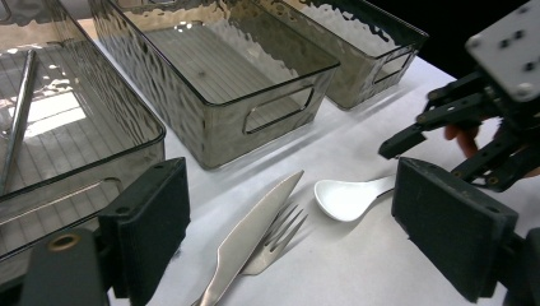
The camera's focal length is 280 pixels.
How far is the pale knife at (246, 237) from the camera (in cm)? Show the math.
Physical size ≈ 2.0 cm
Edge pixels: (233, 228), (256, 244)
Size in the image = √((256 − 233)² + (244 − 228)²) = 28 px
Depth = focal length × physical size / size in the image = 280 × 2.0 / 28 = 20.0 cm
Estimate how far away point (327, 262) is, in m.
0.214
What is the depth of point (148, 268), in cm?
6.9
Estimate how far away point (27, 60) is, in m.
0.285
